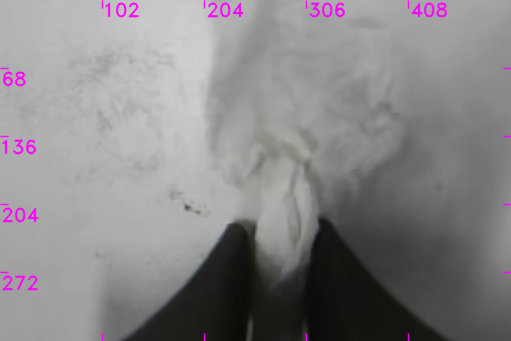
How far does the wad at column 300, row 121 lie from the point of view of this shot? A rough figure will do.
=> 4 inches
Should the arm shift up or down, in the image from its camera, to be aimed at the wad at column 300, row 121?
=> up
